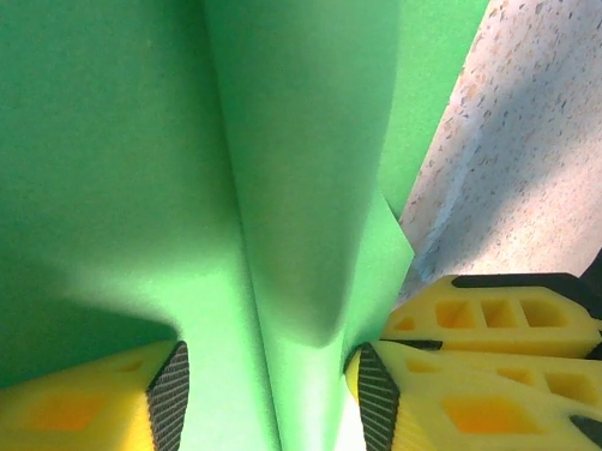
Question: Should you shift left or right to be lined up with the thin bright green paper sheet @ column 95, row 200? Return JSON.
Answer: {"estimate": "left"}

